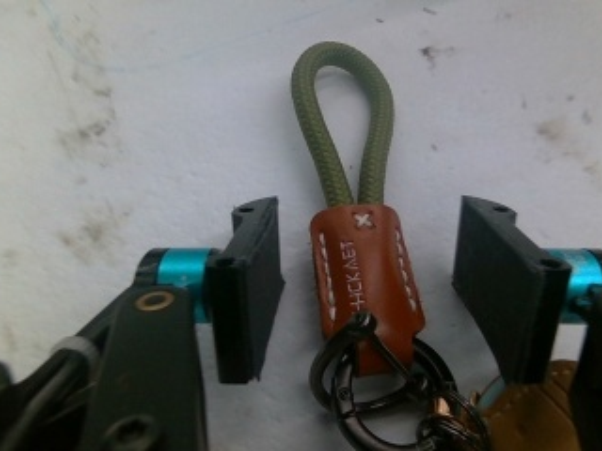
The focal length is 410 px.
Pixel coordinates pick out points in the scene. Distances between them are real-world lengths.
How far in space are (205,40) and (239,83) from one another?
0.027 meters

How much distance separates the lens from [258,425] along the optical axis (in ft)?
0.304

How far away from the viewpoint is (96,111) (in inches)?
5.54

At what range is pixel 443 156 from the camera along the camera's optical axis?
125 mm

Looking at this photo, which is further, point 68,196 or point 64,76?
point 64,76

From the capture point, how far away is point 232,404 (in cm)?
9.5

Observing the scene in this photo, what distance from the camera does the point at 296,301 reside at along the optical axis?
106mm

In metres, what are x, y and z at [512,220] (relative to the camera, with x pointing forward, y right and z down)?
(0.083, 0.045, -0.001)

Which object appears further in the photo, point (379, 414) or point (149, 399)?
point (379, 414)

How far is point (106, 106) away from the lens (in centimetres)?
14.2

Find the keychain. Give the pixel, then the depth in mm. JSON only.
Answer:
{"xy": [362, 273], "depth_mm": 95}

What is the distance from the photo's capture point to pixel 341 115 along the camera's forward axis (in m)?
0.135

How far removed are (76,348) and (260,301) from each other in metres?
0.031

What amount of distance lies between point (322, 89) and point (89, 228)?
0.280 ft

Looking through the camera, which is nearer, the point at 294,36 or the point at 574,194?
the point at 574,194

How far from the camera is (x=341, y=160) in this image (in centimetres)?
12.6

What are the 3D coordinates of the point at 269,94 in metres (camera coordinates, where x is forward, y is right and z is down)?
(0.141, -0.010, -0.045)

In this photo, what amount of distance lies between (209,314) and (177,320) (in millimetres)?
13
